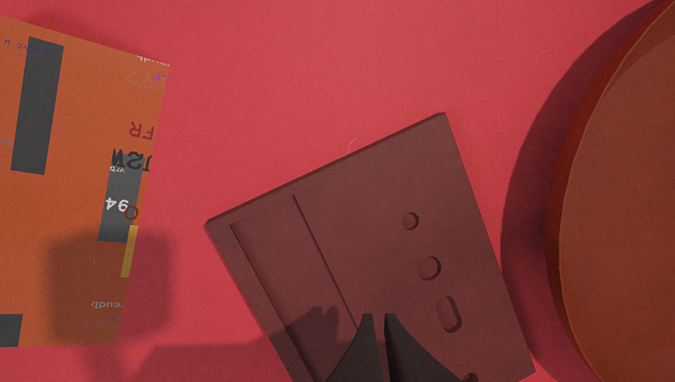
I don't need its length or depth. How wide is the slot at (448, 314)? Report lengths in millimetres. 12 mm
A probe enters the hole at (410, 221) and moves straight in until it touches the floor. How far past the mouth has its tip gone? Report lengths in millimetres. 3 mm
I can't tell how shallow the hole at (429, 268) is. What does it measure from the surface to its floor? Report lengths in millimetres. 3 mm
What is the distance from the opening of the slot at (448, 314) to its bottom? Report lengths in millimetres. 4 mm
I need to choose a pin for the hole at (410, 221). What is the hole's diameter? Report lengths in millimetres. 10 mm
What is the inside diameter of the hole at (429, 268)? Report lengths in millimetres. 14 mm
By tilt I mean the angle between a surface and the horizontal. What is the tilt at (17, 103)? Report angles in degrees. 16 deg
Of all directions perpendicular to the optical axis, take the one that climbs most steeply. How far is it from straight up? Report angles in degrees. 75 deg
